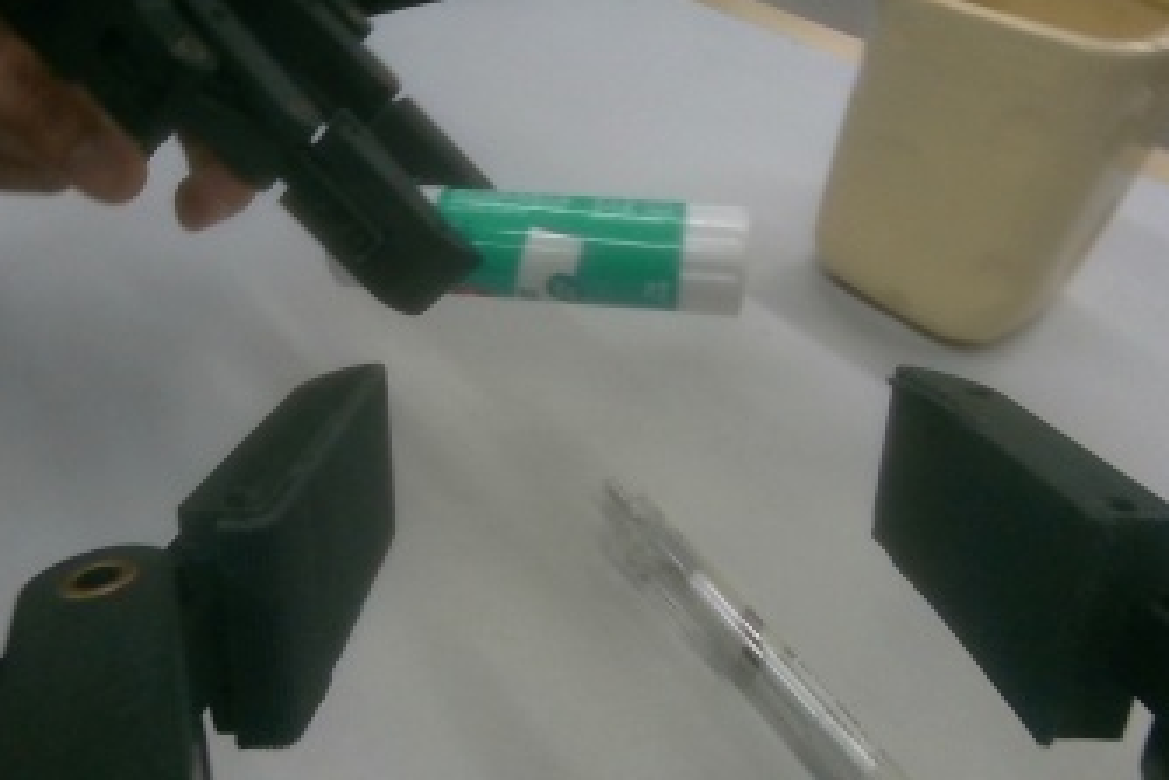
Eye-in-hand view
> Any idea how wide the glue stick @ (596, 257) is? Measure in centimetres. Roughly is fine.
2 cm
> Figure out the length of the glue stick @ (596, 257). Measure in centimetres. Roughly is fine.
6 cm
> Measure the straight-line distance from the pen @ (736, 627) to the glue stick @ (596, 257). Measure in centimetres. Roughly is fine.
10 cm
